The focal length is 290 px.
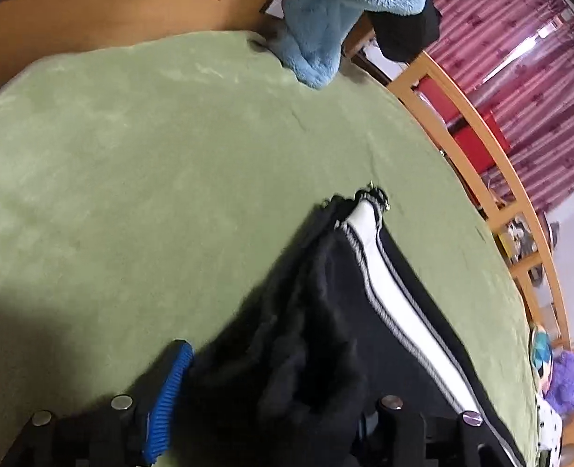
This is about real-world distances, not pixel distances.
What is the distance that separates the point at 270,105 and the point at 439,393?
0.321 metres

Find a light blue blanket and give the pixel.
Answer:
(336, 10)

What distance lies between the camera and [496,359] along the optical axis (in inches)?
16.21

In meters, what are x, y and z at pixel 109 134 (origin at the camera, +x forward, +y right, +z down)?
(0.130, -0.095, -0.058)

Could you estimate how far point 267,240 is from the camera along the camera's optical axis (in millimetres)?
171

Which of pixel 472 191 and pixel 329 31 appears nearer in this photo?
pixel 329 31

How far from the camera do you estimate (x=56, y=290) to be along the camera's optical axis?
0.078 metres

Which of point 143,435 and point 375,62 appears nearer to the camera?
point 143,435

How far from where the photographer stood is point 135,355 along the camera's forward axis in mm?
86

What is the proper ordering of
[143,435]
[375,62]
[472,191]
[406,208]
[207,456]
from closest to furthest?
[143,435] < [207,456] < [406,208] < [472,191] < [375,62]

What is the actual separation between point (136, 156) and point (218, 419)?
0.134 meters

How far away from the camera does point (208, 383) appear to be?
9.6 cm

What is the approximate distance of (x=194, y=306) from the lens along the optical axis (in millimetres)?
116

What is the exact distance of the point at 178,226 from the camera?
0.435 ft

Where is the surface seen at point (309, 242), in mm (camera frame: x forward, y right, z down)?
(181, 14, 6)

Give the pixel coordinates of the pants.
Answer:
[309, 346]

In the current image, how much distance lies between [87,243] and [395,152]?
56.1cm

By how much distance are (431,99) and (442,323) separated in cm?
217.5

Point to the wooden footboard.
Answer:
(75,10)

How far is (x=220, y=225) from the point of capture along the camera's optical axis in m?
0.152
